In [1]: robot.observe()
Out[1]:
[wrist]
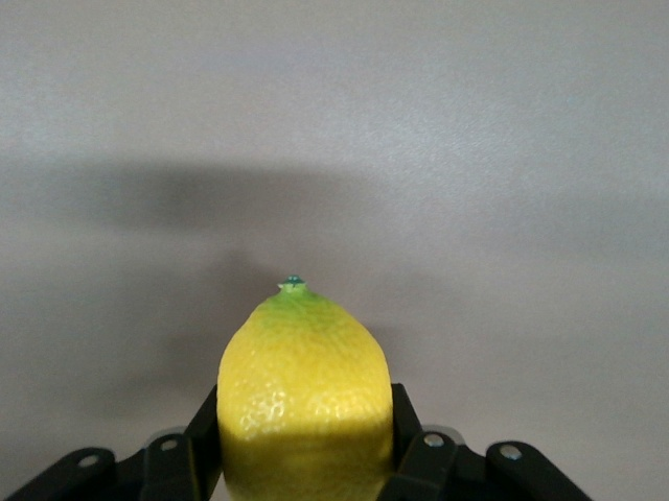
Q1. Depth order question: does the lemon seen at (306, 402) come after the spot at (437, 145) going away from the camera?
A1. No

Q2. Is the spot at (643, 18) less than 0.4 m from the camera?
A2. Yes

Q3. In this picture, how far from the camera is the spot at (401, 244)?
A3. 0.201 m

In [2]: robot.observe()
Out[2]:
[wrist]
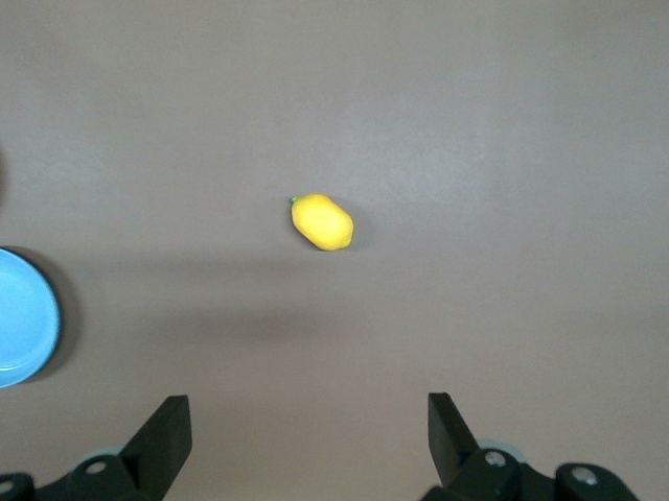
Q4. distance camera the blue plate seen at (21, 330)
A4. 0.552 m

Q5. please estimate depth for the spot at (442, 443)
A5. 0.130 m

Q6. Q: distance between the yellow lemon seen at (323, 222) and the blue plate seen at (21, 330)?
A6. 0.447 m

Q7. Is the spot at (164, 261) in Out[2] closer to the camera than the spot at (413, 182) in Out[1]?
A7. No

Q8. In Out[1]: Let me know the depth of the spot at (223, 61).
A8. 0.183 m

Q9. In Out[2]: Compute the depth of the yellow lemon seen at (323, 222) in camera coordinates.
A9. 0.490 m

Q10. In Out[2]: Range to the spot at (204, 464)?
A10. 0.585 m

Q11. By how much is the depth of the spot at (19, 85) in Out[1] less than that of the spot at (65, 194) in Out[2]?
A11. 0.362 m

